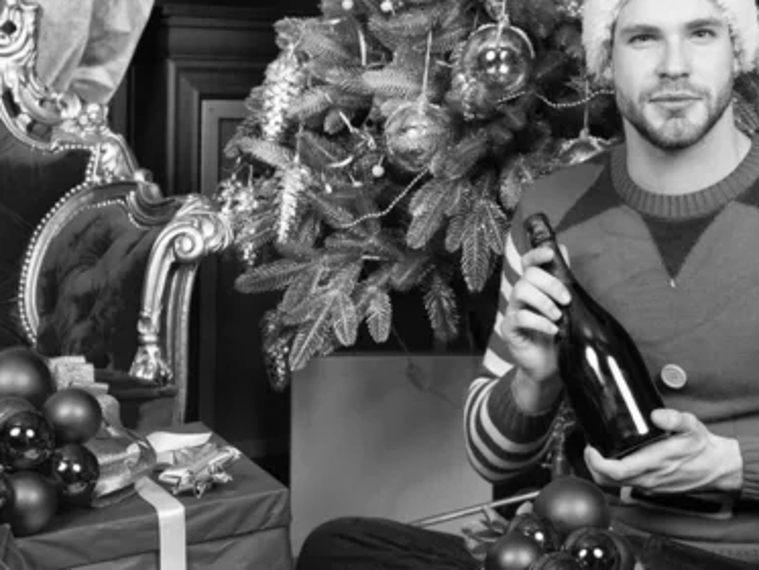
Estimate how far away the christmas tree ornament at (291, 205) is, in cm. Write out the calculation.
Opposite edges: (299, 159), (276, 241)
Physical size ≈ 14.9 cm
Apparent size = √((299 − 276)² + (241 − 159)²) = 85 px
Focal length ≈ 1460 px
Distance = focal length × physical size / apparent size = 1460 × 14.9 / 85 = 255.9 cm
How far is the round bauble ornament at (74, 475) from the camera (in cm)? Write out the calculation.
Opposite edges: (74, 444), (74, 507)
Physical size ≈ 5.9 cm
Apparent size = 507 − 444 = 63 px
Distance = focal length × physical size / apparent size = 1460 × 5.9 / 63 = 136.7 cm
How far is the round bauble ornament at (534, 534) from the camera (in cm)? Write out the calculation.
Opposite edges: (512, 519), (558, 548)
Physical size ≈ 5.1 cm
Apparent size = √((558 − 512)² + (548 − 519)²) = 54 px
Distance = focal length × physical size / apparent size = 1460 × 5.1 / 54 = 137.9 cm
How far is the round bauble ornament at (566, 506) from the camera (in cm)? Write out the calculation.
Opposite edges: (532, 508), (609, 508)
Physical size ≈ 7.5 cm
Apparent size = 609 − 532 = 77 px
Distance = focal length × physical size / apparent size = 1460 × 7.5 / 77 = 142.2 cm
